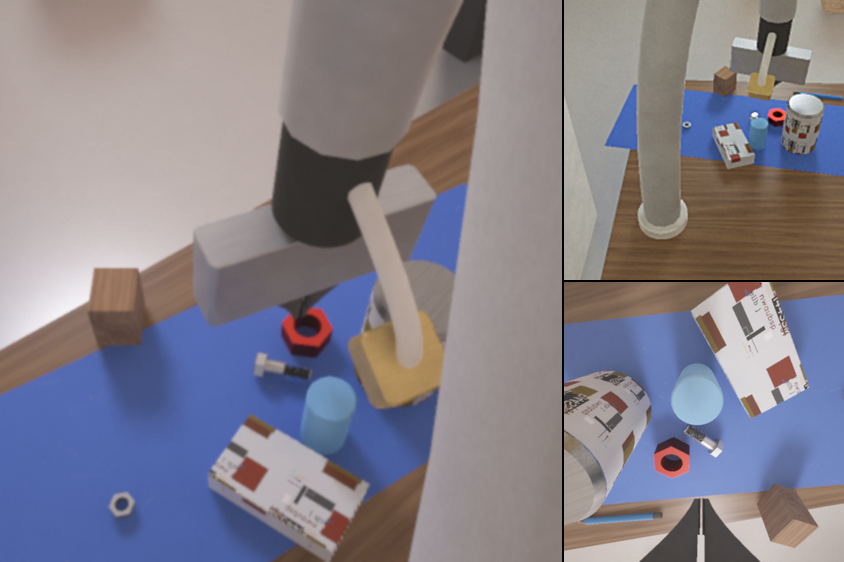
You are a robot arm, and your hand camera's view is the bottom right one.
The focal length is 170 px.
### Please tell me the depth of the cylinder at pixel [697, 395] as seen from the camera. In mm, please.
118mm

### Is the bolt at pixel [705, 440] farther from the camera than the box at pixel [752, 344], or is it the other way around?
the bolt

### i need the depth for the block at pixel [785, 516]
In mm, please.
201mm

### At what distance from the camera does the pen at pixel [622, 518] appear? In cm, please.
25cm

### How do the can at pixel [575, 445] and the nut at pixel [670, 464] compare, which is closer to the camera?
the can

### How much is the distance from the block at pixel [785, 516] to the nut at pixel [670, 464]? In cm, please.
15cm

